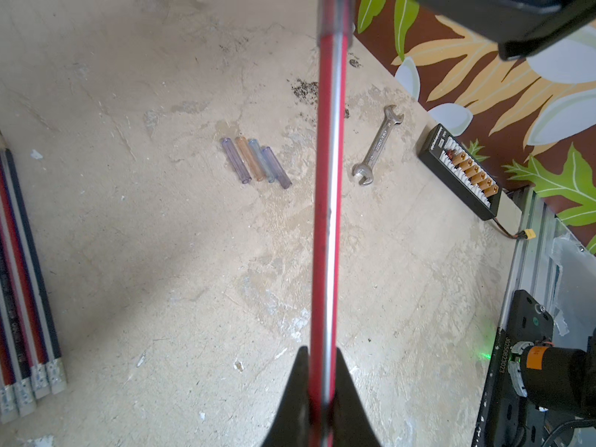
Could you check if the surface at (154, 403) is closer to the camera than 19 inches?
Yes
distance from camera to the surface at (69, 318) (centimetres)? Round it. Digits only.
19
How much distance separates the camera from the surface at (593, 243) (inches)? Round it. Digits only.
17
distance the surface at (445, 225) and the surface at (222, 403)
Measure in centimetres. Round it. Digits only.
32
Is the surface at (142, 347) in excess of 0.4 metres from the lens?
No
